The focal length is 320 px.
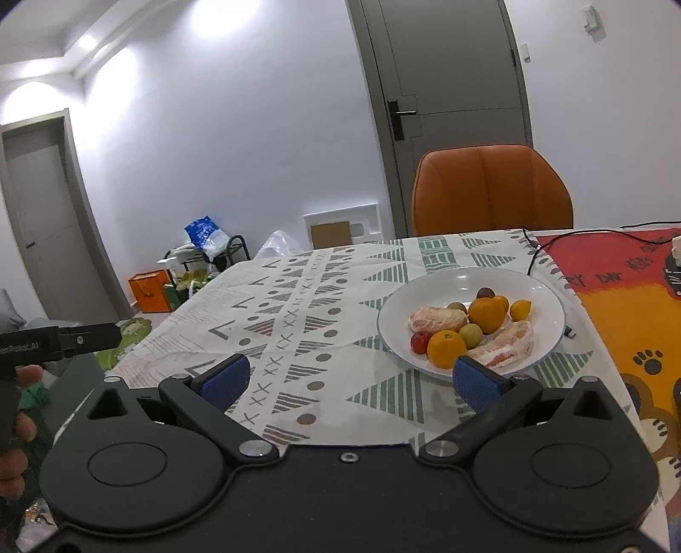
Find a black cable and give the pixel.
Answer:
(549, 243)

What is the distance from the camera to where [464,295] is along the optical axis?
389 mm

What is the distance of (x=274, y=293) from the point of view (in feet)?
1.759

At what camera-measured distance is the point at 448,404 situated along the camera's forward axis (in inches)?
10.21

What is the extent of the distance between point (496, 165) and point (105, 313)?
3.028 metres

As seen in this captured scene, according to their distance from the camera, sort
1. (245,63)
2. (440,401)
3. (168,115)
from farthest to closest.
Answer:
(168,115), (245,63), (440,401)

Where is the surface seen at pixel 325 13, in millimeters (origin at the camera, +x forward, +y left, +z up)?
(1322, 139, 1517)

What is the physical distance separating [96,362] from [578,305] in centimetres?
192.7

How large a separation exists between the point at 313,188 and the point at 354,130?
0.422 m

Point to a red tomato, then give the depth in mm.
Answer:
[420,341], 315 mm

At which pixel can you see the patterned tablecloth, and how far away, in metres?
(298, 323), 0.429 metres

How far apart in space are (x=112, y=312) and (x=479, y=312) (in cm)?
305.2

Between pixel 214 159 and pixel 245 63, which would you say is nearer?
pixel 245 63

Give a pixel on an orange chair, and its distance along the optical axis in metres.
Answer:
[492, 192], 0.811 metres

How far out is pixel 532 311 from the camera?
1.043ft

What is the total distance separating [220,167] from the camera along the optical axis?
6.090 feet

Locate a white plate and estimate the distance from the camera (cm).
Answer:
(541, 298), 31.5 cm

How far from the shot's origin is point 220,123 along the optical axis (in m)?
1.722

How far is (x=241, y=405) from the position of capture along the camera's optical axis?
12.10 inches

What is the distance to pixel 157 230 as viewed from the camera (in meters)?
2.156

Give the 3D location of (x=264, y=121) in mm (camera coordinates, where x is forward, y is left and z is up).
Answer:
(1680, 506, 953)
